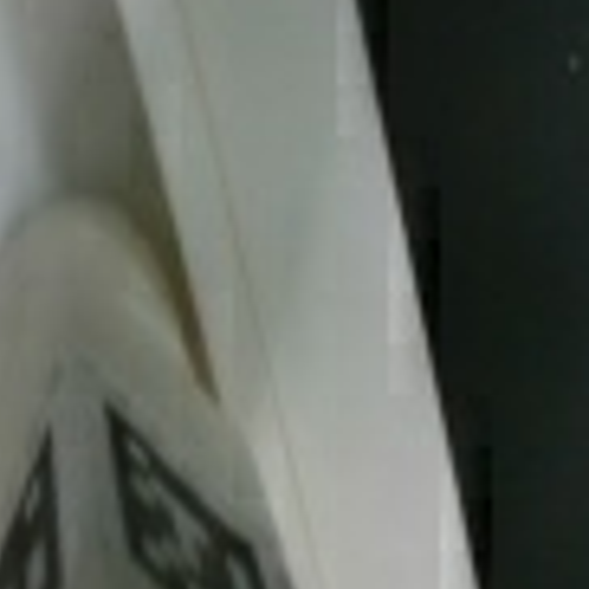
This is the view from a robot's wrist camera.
Query: When you look at this photo, can you tell me which of the two, point (469,307) or point (359,203), is positioned farther away from the camera that took it?
Result: point (469,307)
Query: whats closer to the camera point (553,501) or point (378,546)
Result: point (378,546)
Query: Depth reading at point (540,236)? Answer in cm.
Result: 17.9
Query: How far does the camera sit from point (423,249)? Answer in cm.
Result: 17.3
Query: Any idea how far point (540,236) is from point (553,501)? Answer in cm.
Result: 2.8
Query: Estimate the distance between the camera and point (501,333). Answer in cm.
Result: 18.0
Query: Distance between point (423,249) and point (469,307) please
Answer in cm.
Result: 1.0
